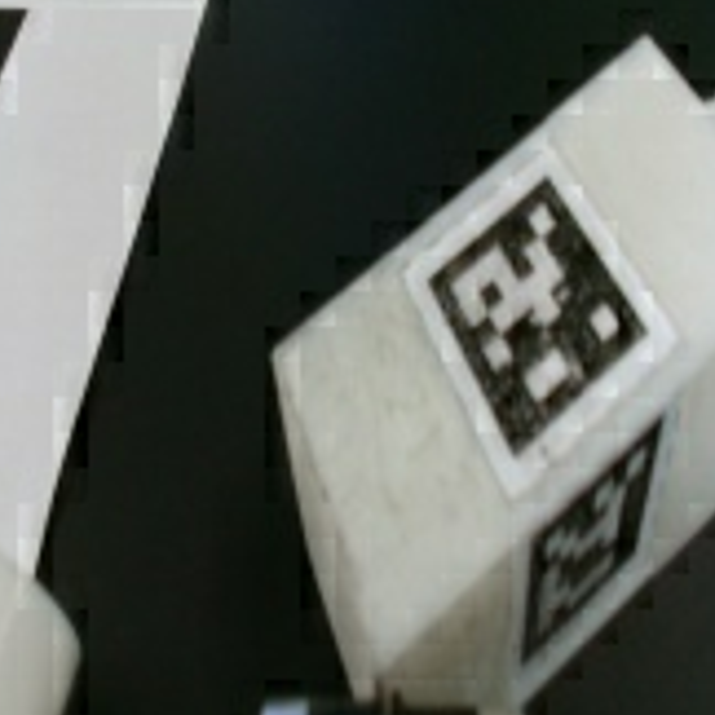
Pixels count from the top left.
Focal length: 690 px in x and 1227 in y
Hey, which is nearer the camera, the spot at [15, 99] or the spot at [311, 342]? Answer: the spot at [311, 342]
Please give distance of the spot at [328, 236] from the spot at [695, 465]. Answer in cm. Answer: approx. 7.2 centimetres
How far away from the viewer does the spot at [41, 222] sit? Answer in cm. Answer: approx. 15.3 centimetres
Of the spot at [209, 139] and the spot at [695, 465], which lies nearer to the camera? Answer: the spot at [695, 465]
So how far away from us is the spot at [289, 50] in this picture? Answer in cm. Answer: approx. 16.5 centimetres
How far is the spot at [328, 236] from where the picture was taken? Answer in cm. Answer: approx. 14.2 centimetres
